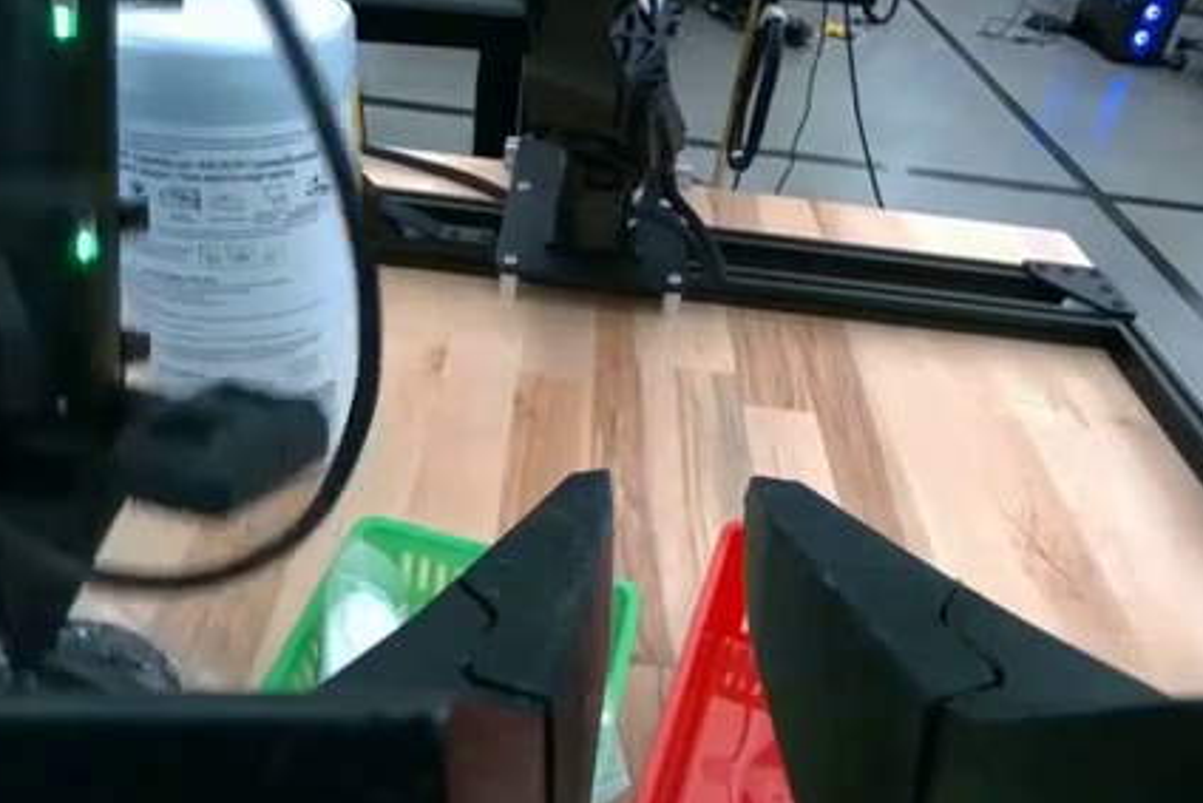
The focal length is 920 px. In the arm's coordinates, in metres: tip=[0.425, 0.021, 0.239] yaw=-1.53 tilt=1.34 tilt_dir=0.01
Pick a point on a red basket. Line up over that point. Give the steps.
Red basket: at (713, 798)
Where the gripper would land: below the picture
Offset right in the picture ≈ 0.067 m
Offset up in the picture ≈ 0.111 m
Picture right, in the arm's axes = (cos(yaw), sin(yaw)) = (cos(-1.53), sin(-1.53)) = (0.041, -0.999)
Picture up, in the arm's axes = (-sin(yaw), cos(yaw)) = (0.999, 0.041)
Move = offset right × picture right + offset up × picture up = 0.067 × (0.041, -0.999) + 0.111 × (0.999, 0.041) = (0.114, -0.062) m
Target = tip + move = (0.425, 0.021) + (0.114, -0.062) = (0.539, -0.041) m
Length of the move = √(0.114² + (-0.062)²) = 0.130 m
Lined up to begin with (within 0.02 m)? 0.130 ≥ 0.02, so no
